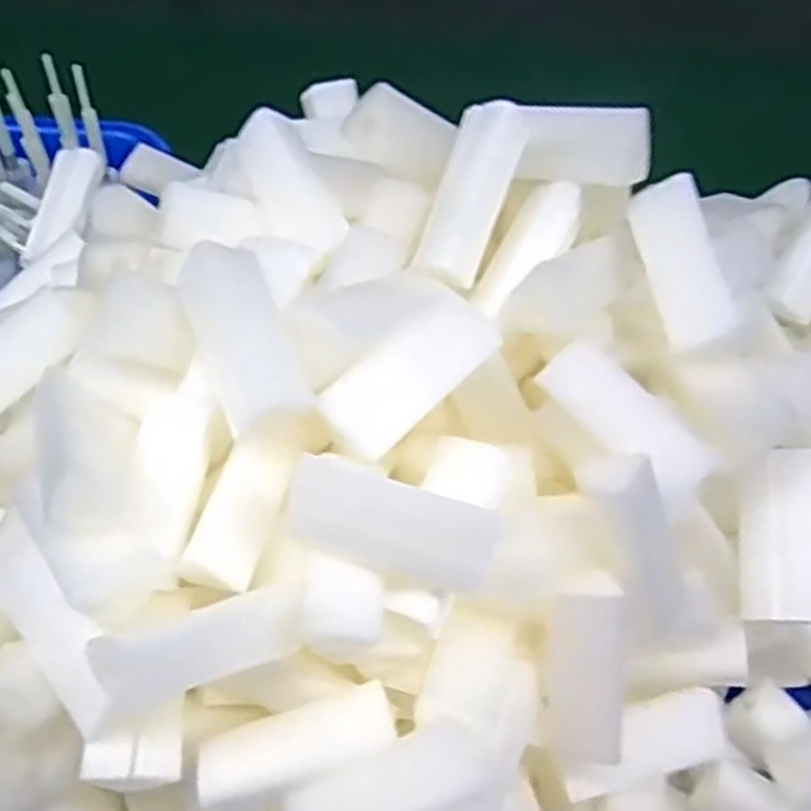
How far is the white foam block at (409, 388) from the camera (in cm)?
21.0
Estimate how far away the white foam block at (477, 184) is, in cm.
23.2
